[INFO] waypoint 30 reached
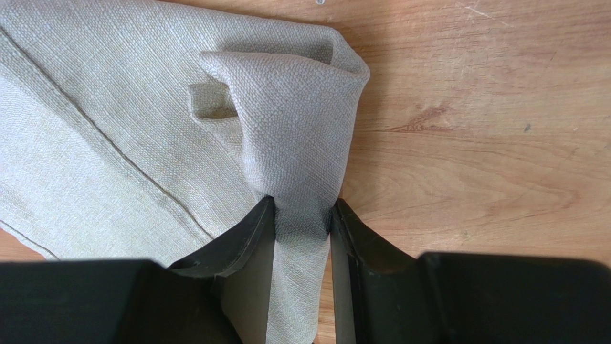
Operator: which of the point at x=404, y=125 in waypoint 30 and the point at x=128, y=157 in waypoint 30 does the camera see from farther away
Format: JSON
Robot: {"answer": "point at x=128, y=157 in waypoint 30"}
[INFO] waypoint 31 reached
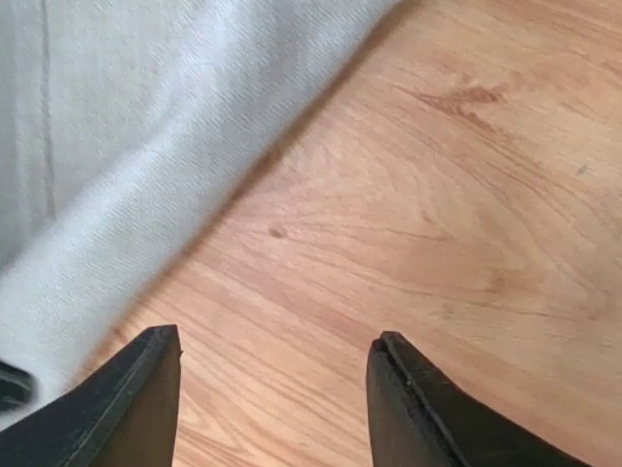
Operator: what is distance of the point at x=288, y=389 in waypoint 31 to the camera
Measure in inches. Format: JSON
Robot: {"answer_in": 9.8}
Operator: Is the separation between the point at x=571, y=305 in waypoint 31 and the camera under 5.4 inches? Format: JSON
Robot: {"answer": false}
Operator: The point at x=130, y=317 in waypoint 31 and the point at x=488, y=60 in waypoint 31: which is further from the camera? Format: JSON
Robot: {"answer": "point at x=130, y=317 in waypoint 31"}
